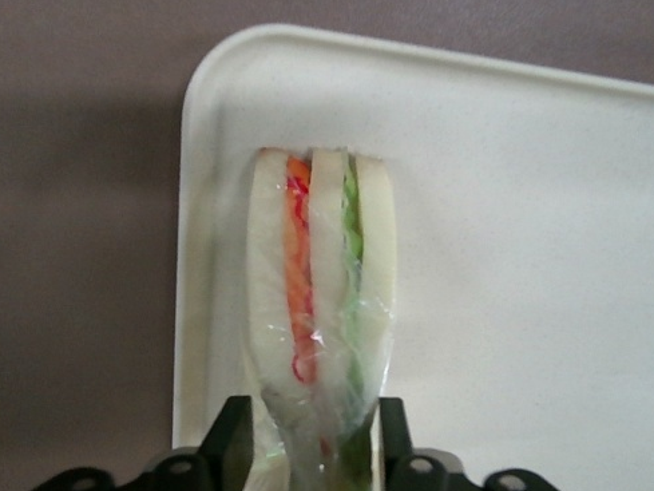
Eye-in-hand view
<question>Give a pixel on the tray, and its distance along the optical axis in inches.</question>
<answer><566, 303>, 9 inches</answer>
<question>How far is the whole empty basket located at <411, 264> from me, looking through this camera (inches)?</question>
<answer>not in the image</answer>
<question>At which pixel can you see a sandwich, and how far away, in inches?</question>
<answer><321, 289>, 6 inches</answer>
<question>How far away from the viewer does pixel <522, 26> sit (inches)?</question>
<answer>7</answer>
